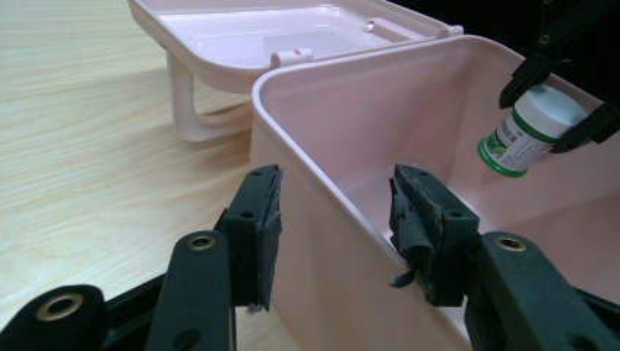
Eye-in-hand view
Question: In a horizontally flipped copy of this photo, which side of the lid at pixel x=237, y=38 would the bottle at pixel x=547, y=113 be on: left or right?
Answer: Left

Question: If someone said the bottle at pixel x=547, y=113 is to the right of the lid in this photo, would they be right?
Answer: Yes

